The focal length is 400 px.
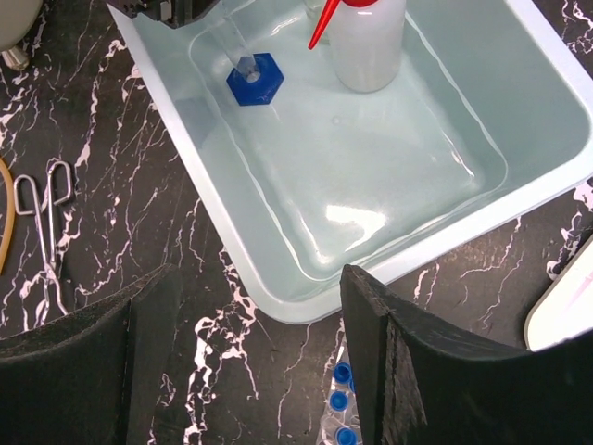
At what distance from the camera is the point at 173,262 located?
15.72 inches

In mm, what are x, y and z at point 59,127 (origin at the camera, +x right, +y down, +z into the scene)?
(-269, -108, 442)

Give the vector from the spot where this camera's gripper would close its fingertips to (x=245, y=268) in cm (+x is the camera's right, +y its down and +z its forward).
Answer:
(-1.6, 0.8, 8.5)

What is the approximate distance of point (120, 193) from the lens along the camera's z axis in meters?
0.419

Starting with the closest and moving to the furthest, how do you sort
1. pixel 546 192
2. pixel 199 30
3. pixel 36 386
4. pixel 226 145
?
1. pixel 36 386
2. pixel 546 192
3. pixel 226 145
4. pixel 199 30

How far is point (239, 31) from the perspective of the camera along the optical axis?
1.272ft

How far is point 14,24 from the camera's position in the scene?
414mm

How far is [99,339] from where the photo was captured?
0.081 m

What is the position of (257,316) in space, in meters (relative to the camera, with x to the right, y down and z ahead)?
(-0.038, 0.089, 0.378)

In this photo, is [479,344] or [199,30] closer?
[479,344]

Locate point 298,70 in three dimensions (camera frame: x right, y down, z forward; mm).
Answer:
(2, -147, 391)

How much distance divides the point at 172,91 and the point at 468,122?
23.1cm

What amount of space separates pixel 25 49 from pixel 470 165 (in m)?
0.509

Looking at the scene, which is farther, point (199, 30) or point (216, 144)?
point (199, 30)

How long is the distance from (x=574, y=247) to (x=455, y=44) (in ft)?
0.627

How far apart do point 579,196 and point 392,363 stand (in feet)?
1.098

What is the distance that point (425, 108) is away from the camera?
1.191 feet

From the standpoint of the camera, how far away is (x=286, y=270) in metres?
0.290

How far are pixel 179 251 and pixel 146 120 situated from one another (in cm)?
14.6

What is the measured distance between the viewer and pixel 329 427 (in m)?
0.356

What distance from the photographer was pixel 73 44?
44.9 centimetres

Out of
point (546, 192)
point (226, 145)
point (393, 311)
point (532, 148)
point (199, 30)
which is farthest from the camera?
point (199, 30)

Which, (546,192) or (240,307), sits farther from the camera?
(240,307)

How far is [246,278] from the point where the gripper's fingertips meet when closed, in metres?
0.088

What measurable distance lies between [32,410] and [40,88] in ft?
1.660

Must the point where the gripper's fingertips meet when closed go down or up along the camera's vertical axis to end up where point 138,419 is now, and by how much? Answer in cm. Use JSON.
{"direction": "down", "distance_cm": 3.4}

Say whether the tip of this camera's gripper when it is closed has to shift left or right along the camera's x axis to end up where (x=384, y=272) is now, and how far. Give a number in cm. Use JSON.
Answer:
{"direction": "right", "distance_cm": 6.2}
